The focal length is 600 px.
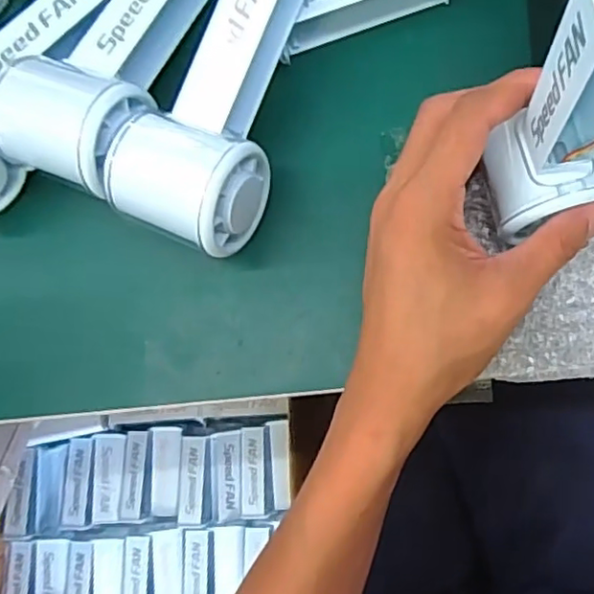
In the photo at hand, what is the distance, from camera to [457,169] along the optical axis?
0.240 metres

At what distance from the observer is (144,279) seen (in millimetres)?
348

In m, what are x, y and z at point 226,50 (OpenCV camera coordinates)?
(-0.029, -0.117, 0.306)

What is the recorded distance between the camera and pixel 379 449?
0.259 meters

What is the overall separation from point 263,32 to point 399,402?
19.0 cm

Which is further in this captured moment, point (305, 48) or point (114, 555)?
point (114, 555)

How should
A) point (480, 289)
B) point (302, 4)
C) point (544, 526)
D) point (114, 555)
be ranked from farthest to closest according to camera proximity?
point (114, 555), point (544, 526), point (302, 4), point (480, 289)

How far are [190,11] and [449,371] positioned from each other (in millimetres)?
246

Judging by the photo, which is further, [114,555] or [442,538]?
[114,555]

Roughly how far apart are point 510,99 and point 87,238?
236 millimetres

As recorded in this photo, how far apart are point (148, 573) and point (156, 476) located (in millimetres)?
106

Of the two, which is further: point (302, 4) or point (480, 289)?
point (302, 4)

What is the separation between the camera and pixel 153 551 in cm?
71.6

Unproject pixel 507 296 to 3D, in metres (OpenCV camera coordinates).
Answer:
(0.091, 0.000, 0.242)

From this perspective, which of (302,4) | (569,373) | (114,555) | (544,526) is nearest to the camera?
(569,373)

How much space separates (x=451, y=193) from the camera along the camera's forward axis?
0.790ft

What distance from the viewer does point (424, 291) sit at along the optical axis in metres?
0.244

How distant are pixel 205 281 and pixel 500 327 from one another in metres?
0.162

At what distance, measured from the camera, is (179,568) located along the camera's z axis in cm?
70.7

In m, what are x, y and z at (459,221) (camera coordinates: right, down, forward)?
(0.070, -0.031, 0.244)

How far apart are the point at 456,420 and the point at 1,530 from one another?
1.870ft

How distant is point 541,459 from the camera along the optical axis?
0.412 meters

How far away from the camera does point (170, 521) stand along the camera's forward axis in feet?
2.393
